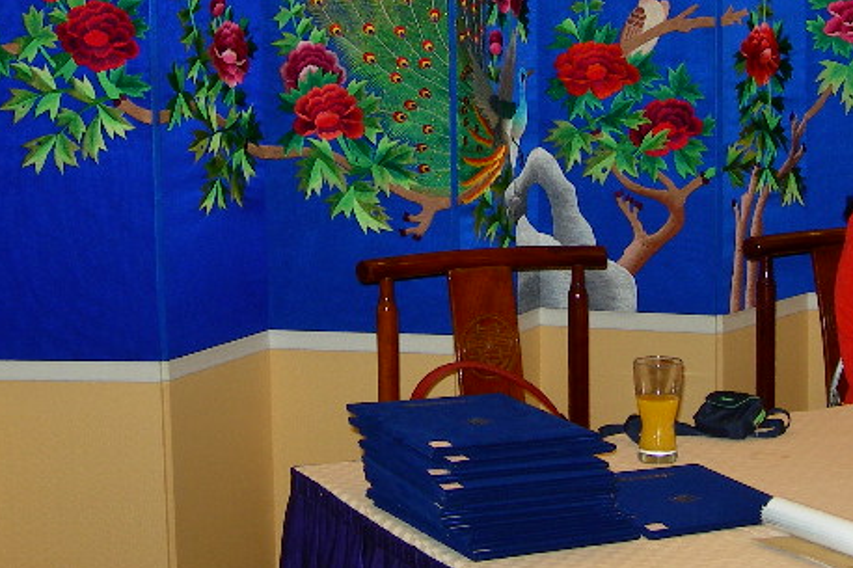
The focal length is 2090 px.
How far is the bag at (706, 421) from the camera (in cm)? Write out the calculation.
Edges: (596, 429), (788, 427)
True size ≈ 29.0 cm
Apparent size = √((788 − 596)² + (429 − 427)²) = 192 px
Distance from the camera = focal length × true size / apparent size = 2090 × 29.0 / 192 = 315.7 cm
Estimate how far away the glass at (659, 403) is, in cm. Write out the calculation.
Edges: (659, 355), (659, 463)
True size ≈ 15.4 cm
Apparent size = 463 − 355 = 108 px
Distance from the camera = focal length × true size / apparent size = 2090 × 15.4 / 108 = 298.0 cm
